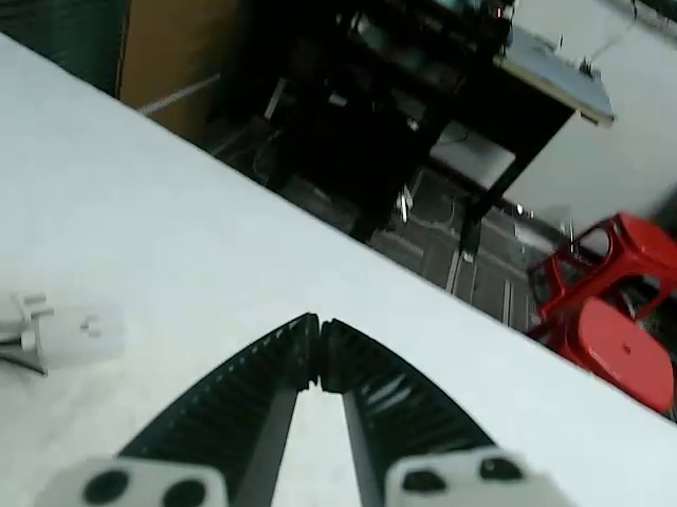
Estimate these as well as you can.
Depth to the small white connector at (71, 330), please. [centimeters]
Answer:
approximately 31.0 cm
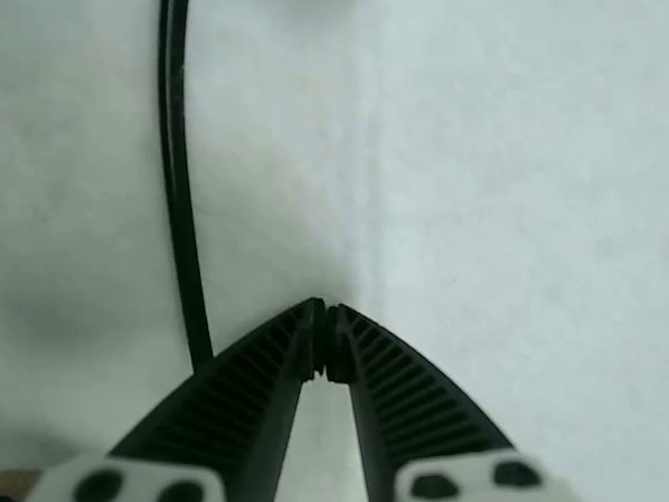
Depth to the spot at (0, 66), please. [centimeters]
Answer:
approximately 10.1 cm
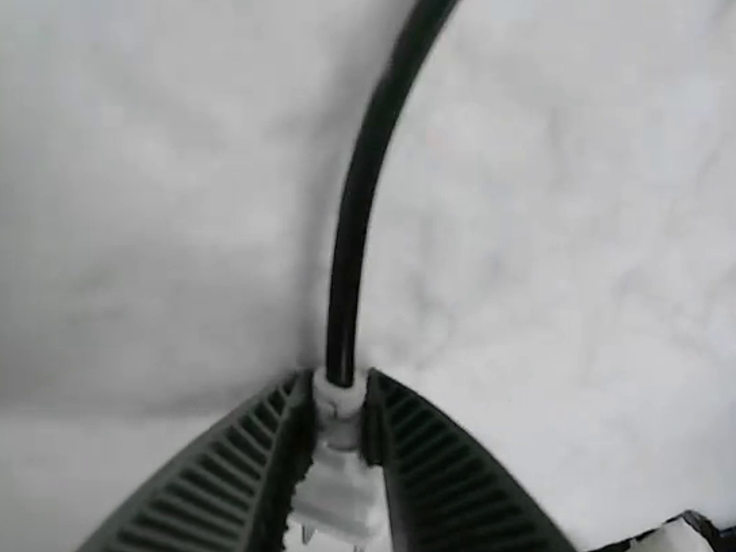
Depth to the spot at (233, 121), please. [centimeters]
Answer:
approximately 7.6 cm
